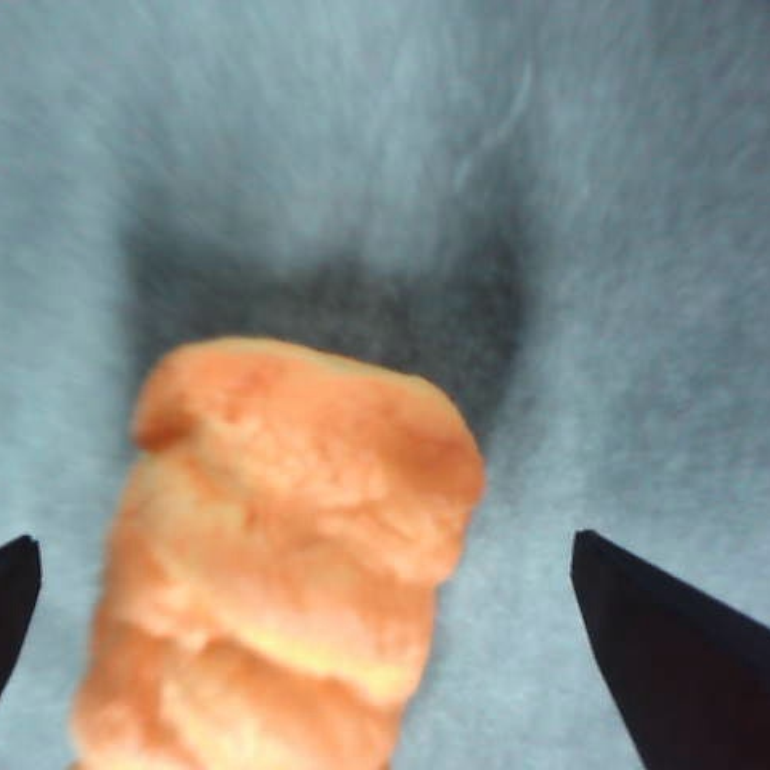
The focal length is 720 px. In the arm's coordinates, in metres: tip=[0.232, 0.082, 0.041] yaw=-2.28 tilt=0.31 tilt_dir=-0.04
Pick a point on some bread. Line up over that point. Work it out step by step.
Bread: at (284, 546)
Going straight down, the gripper lands at: (310, 556)
Offset right in the image ~ -0.002 m
Offset up in the image ~ 0.008 m
Image right, in the arm's axes = (cos(yaw), sin(yaw)) = (cos(-2.28), sin(-2.28)) = (-0.651, -0.759)
Image up, in the arm's axes = (-sin(yaw), cos(yaw)) = (0.759, -0.651)
Move = offset right * image right + offset up * image up = -0.002 * (-0.651, -0.759) + 0.008 * (0.759, -0.651) = (0.007, -0.004) m
Goal = tip + move = (0.232, 0.082) + (0.007, -0.004) = (0.239, 0.078) m
Length of the move = sqrt(0.007**2 + (-0.004)**2) = 0.008 m
Lined up before moving (within 0.02 m)? 0.008 < 0.02, so yes
